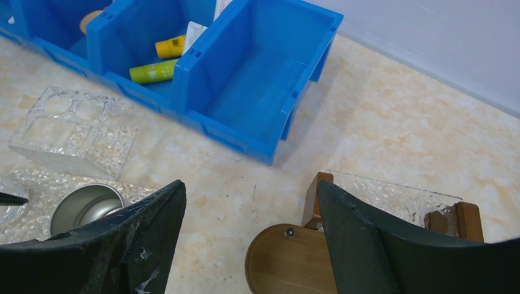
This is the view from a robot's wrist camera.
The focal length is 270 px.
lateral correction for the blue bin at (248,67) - Left: 0.017 metres
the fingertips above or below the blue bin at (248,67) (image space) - Below
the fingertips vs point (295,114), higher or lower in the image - Lower
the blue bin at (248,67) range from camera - 0.485 metres
